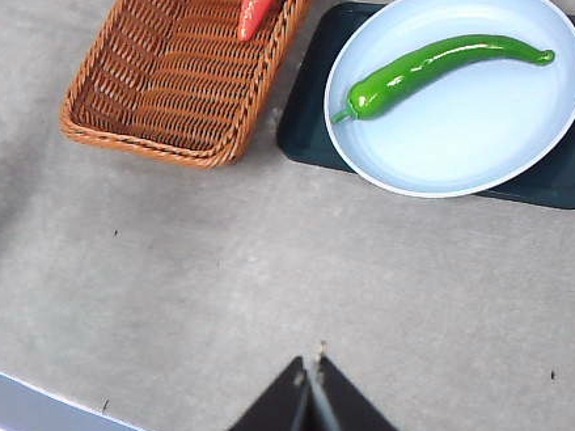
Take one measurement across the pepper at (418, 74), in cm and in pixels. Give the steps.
Actual size: about 14.2 cm
Endpoints: (345, 98), (524, 42)
Size in pixels = sqrt((524 - 345)^2 + (98 - 42)^2) = 188 px
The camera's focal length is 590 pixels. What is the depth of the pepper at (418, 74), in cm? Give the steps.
Depth = focal length * actual size / size in pixels = 590 * 14.2 / 188 = 44.6 cm
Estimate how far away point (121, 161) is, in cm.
57.5
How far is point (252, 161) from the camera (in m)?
0.526
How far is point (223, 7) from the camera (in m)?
0.582
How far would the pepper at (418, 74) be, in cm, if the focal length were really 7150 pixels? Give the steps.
Depth = focal length * actual size / size in pixels = 7150 * 14.2 / 188 = 540.1 cm
